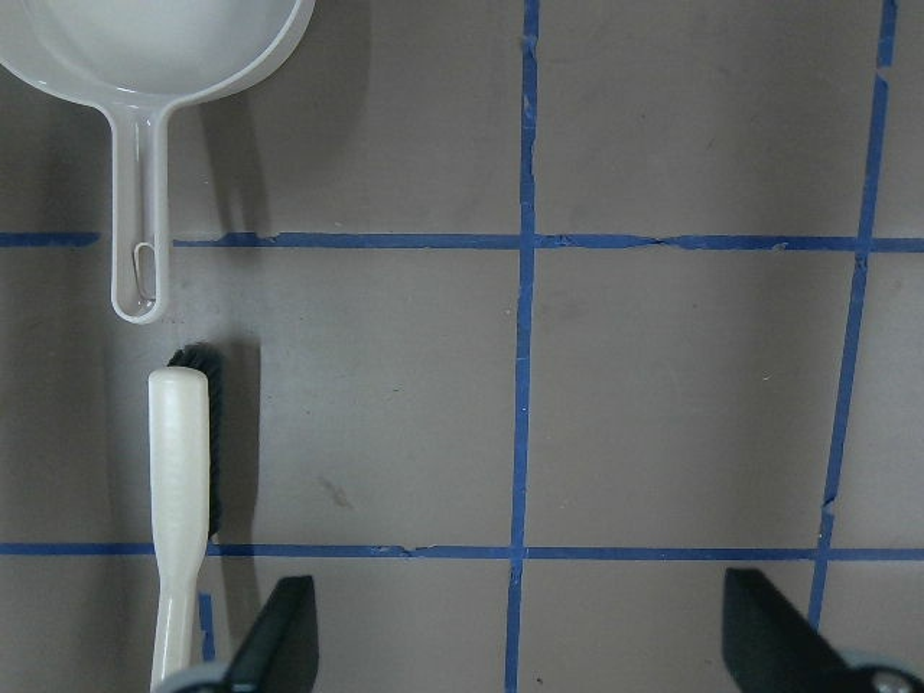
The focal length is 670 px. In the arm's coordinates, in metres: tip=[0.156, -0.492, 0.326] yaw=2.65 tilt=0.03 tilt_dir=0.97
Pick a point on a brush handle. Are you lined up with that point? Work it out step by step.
Brush handle: pixel (178, 390)
Where the gripper would land: (484, 361)
Error right in the image ≈ -0.199 m
Error up in the image ≈ -0.005 m
Image right, in the arm's axes = (cos(yaw), sin(yaw)) = (cos(2.65), sin(2.65)) = (-0.882, 0.472)
Image up, in the arm's axes = (-sin(yaw), cos(yaw)) = (-0.472, -0.882)
Move = error right · image right + error up · image up = -0.199 · (-0.882, 0.472) + (-0.005) · (-0.472, -0.882) = (0.178, -0.090) m
Goal = tip + move = (0.156, -0.492) + (0.178, -0.090) = (0.334, -0.582) m
Distance to move = √(0.178² + (-0.090)²) = 0.199 m
Lined up (within 0.02 m)? 0.199 ≥ 0.02, so no
